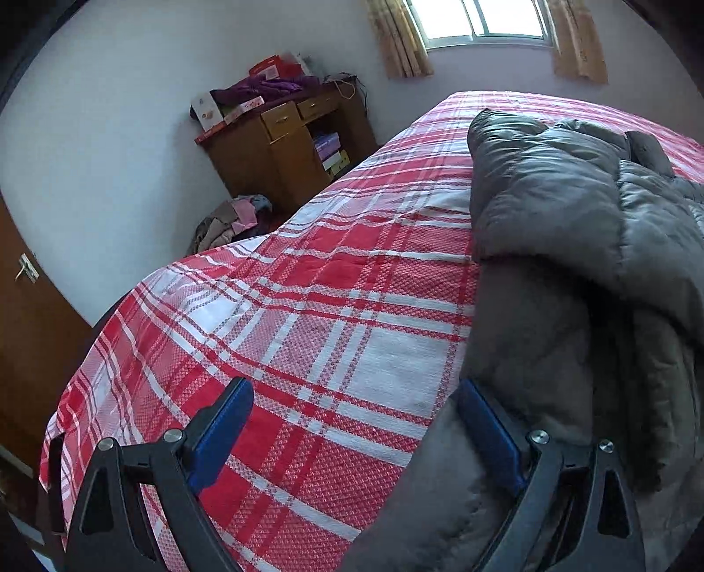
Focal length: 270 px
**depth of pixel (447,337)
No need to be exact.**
Estimated at 13 cm.

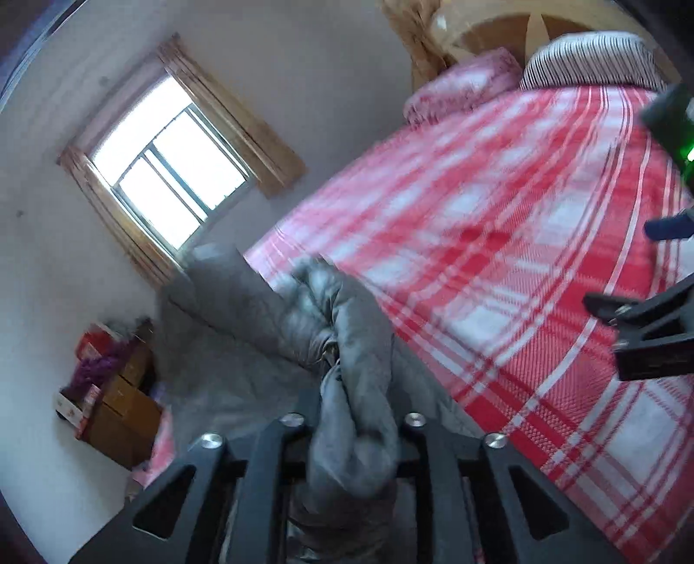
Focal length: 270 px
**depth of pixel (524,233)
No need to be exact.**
Estimated at 23 cm.

